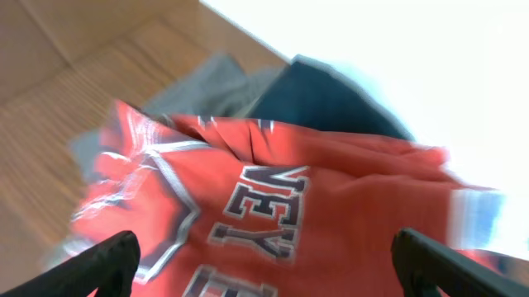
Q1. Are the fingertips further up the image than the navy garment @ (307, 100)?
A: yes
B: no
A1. B

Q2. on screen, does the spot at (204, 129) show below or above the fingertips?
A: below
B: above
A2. B

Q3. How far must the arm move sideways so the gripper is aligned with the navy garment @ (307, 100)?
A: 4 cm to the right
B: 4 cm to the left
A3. A

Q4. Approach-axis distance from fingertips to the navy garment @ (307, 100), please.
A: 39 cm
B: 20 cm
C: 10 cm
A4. B

